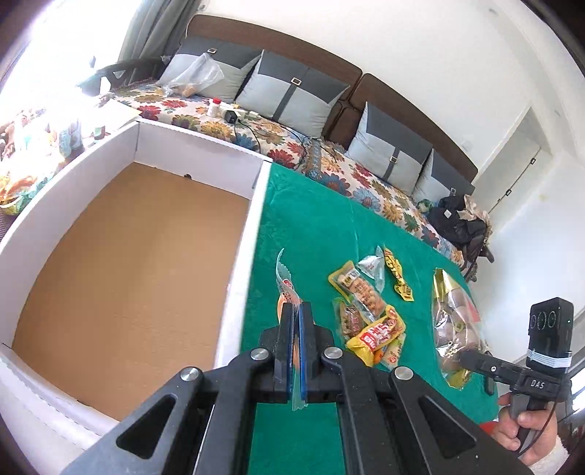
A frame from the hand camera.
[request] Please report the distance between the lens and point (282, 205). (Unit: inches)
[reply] Approximately 20.3 in.
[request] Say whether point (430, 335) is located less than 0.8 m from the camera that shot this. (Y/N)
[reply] Y.
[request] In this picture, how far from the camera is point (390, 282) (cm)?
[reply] Approximately 52.2 cm.
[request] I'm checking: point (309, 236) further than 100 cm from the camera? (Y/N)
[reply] N.
